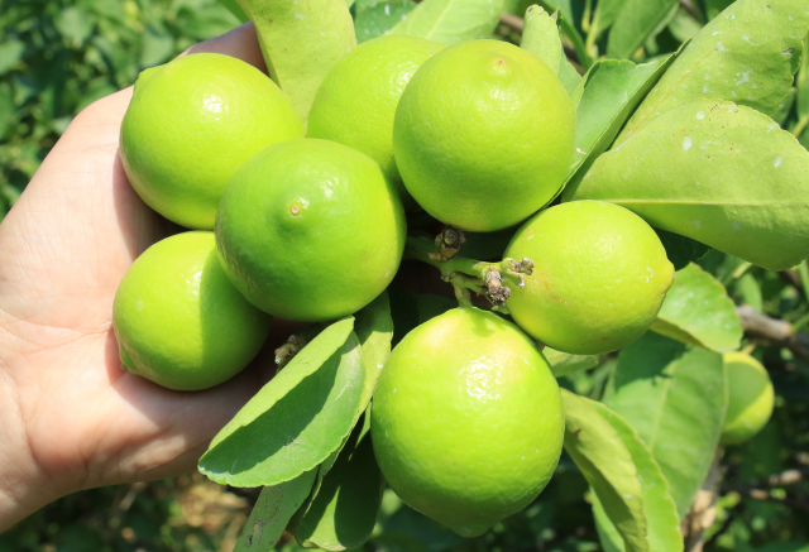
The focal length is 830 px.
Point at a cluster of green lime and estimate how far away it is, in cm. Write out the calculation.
Pixel: (357, 244)
Edge pixels: (125, 126), (622, 346)
Span in pixels = √((622 - 125)² + (346 - 126)²) = 544 px
Physical span ≈ 12.7 cm
Depth = focal length × physical span / span in pixels = 830 × 12.7 / 544 = 19.4 cm
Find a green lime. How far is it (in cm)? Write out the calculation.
Pixel: (467, 420)
Edge pixels: (462, 308), (472, 536)
Span in pixels = √((472 - 462)² + (536 - 308)²) = 228 px
Physical span ≈ 5.2 cm
Depth = focal length × physical span / span in pixels = 830 × 5.2 / 228 = 18.9 cm
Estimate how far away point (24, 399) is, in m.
0.27
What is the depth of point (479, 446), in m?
0.18
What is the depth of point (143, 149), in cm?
21.5
